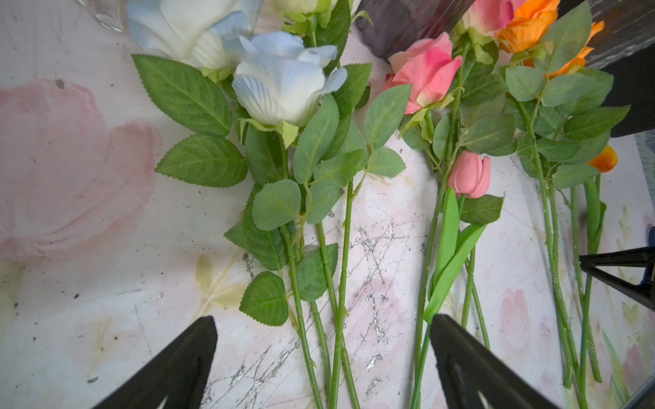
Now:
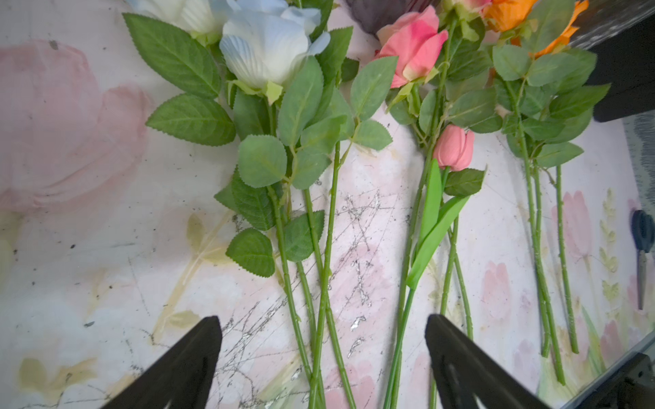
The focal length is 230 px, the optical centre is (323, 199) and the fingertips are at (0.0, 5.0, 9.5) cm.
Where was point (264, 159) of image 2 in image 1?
[279, 202]
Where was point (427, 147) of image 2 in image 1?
[442, 173]
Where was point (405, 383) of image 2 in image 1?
out of view
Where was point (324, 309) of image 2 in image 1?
[339, 350]
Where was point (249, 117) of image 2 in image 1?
[260, 152]
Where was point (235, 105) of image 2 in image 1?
[246, 141]
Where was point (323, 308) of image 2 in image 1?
[339, 349]
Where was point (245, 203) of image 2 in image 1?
[257, 243]
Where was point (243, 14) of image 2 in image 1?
[259, 57]
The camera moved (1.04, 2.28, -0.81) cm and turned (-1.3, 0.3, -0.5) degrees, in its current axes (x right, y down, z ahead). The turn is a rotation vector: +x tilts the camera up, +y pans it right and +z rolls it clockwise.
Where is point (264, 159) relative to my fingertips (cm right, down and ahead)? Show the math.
Same point in image 1: (279, 202)
Lens distortion: small
Corrected for the turn = (279, 202) rotated by (1.3, -0.3, 0.5) degrees = (278, 196)
Disparity in y = 196 - 159 = 37 px
Pixels from centre = 196 - 199 = -3 px
Depth = (focal length * move down - pixels from centre * move ahead) / disparity = (230 * 2.28 - (-3) * (-0.81)) / 37 = (524.4 - 2.43) / 37 = 521.97 / 37 = 14.1 cm
Right of the camera: about -3.6 cm
Down from the camera: about -2.3 cm
Offset = (right, down, depth) - fingertips = (-3.6, -2.3, 14.1) - (0.0, 5.0, 9.5) = (-3.6, -7.3, 4.6) cm
Between the fingers? no
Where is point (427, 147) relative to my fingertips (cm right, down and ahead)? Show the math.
Same point in image 1: (442, 173)
Lens distortion: small, but non-square pixels can throw off triangulation
Depth by eye: about 24.9 cm
Right of the camera: about 11.3 cm
Down from the camera: about -5.3 cm
Offset = (right, down, depth) - fingertips = (11.3, -5.3, 24.9) - (0.0, 5.0, 9.5) = (11.3, -10.3, 15.4) cm
Between the fingers? no
